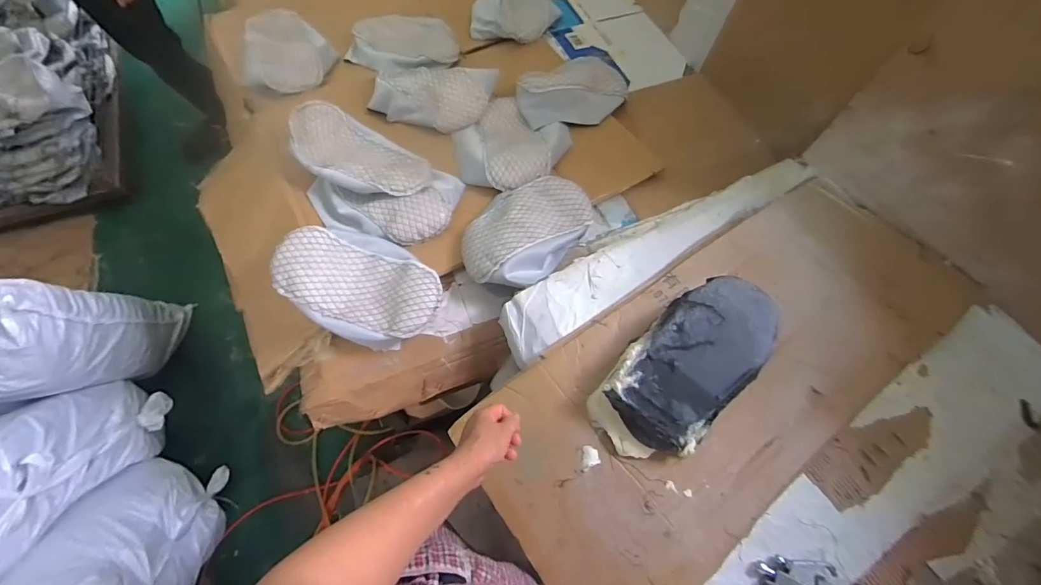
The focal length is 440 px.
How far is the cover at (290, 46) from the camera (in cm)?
112.5
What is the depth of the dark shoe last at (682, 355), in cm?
68.6
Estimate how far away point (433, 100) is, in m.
1.024
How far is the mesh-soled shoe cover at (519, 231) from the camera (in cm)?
90.1
